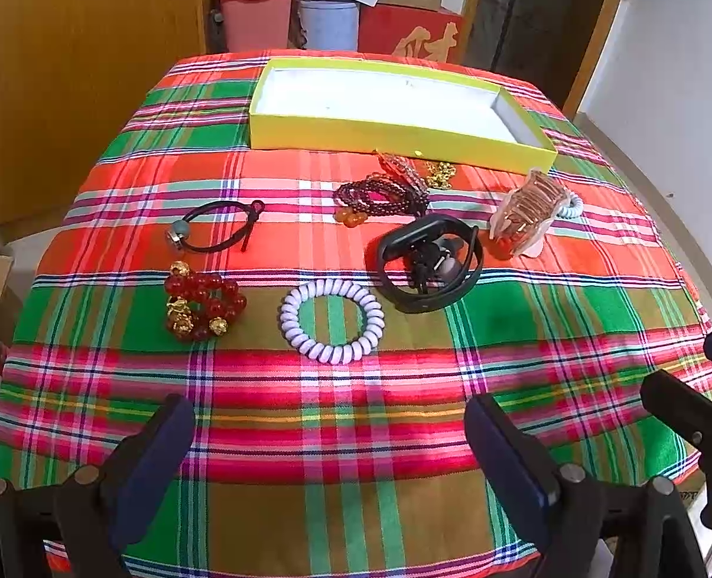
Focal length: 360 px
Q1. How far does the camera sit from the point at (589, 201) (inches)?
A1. 12.2 inches

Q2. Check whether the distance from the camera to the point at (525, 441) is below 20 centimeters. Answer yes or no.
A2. Yes

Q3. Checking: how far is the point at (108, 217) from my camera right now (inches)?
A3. 8.6 inches

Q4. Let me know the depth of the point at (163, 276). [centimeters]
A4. 19.6 centimeters

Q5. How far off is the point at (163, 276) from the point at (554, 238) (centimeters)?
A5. 29.0 centimeters

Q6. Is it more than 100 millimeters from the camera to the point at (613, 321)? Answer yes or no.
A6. Yes

